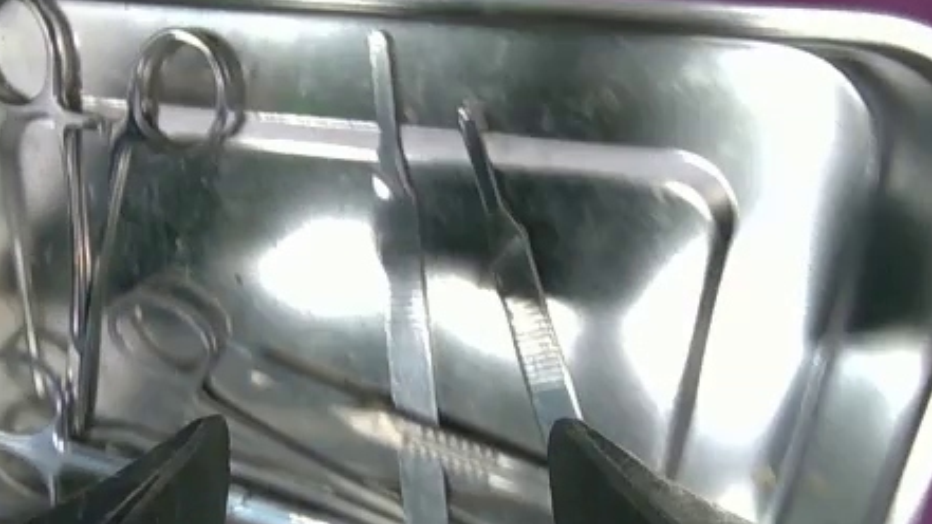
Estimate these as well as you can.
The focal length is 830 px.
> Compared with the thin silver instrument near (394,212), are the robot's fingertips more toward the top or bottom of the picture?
bottom
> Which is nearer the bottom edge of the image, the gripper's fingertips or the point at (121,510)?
the point at (121,510)
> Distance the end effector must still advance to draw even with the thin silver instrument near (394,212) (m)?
0.063
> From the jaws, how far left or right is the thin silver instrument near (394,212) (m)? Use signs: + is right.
0.001
